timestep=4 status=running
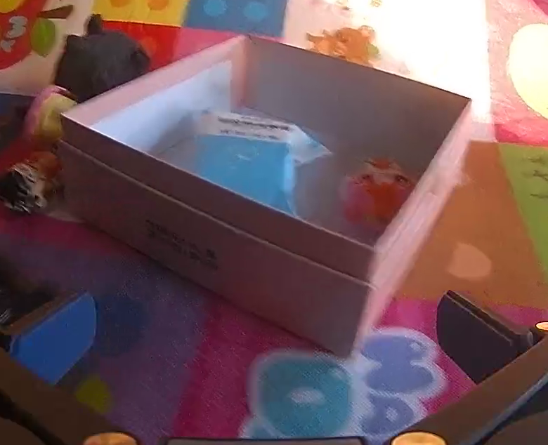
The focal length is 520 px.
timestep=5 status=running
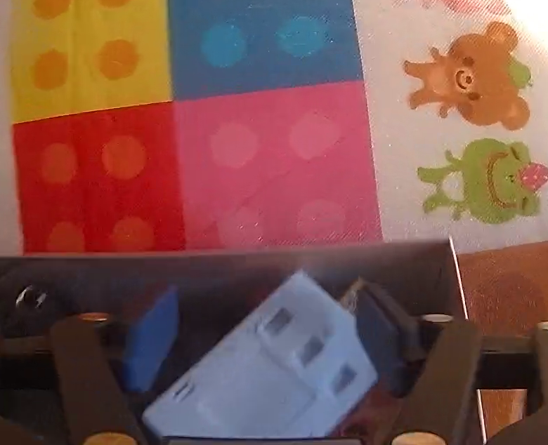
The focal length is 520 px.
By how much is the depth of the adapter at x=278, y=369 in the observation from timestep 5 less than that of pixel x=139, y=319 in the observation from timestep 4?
0.118m
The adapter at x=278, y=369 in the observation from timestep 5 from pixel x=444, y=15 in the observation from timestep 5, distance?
~0.211m
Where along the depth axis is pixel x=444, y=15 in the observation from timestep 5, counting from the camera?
~0.258m
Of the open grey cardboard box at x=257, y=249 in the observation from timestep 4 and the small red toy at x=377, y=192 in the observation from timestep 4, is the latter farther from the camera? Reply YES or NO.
YES
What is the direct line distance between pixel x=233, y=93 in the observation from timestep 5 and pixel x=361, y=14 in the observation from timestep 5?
~0.082m
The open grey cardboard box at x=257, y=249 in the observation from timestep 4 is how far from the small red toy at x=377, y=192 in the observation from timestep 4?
~0.101m
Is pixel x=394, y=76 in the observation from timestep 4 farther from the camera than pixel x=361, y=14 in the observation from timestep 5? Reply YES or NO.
YES
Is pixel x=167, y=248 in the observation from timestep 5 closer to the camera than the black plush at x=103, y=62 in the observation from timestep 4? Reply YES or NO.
YES
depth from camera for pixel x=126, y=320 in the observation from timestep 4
~0.262m
